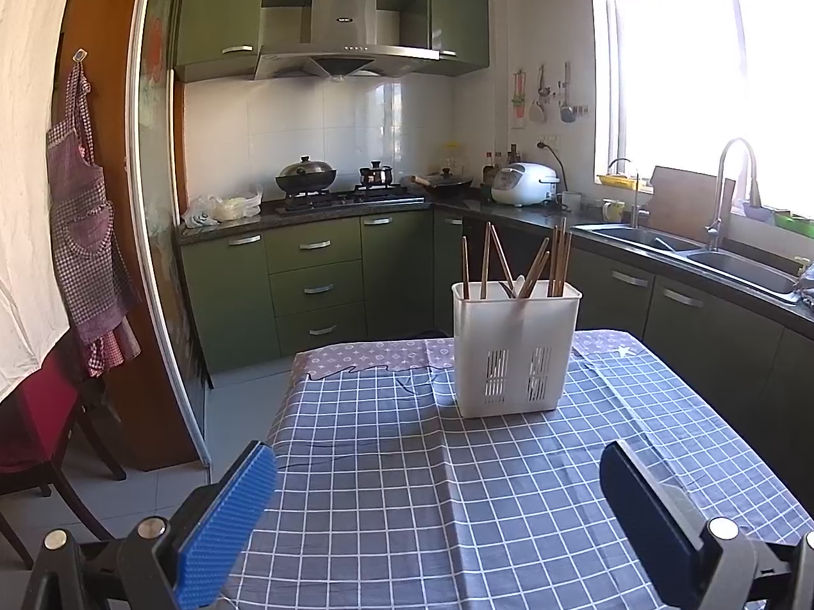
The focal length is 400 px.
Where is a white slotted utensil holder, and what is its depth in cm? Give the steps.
Location: (514, 356)
Edges: (454, 350), (571, 346)
Apparent span = √((571 − 454)² + (350 − 346)²) = 117 px
Real span ≈ 14.0 cm
Distance = focal length × real span / apparent span = 400 × 14.0 / 117 = 47.9 cm
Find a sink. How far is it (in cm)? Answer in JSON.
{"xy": [716, 255], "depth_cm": 107.9}
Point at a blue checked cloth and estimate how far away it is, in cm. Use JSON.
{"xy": [473, 532], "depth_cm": 32.7}
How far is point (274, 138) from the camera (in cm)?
190.0
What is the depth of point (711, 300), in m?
0.81
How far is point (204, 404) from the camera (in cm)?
155.0
